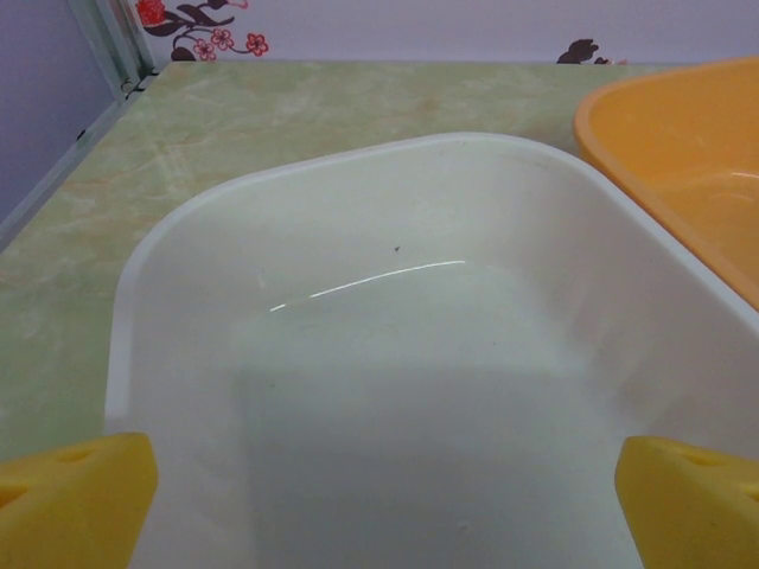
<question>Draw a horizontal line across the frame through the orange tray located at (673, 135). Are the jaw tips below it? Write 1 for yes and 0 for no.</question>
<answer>1</answer>
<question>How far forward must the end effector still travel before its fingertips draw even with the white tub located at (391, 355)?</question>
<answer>83 millimetres</answer>
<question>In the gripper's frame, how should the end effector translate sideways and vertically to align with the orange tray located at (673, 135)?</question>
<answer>right 142 millimetres; up 25 millimetres</answer>
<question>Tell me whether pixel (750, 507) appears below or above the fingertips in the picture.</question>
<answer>below</answer>
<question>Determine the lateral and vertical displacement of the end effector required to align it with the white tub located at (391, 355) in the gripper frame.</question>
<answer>right 2 millimetres; down 45 millimetres</answer>
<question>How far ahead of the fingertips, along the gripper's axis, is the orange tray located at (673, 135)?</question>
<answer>172 millimetres</answer>
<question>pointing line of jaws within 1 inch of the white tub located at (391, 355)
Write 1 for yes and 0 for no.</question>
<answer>0</answer>
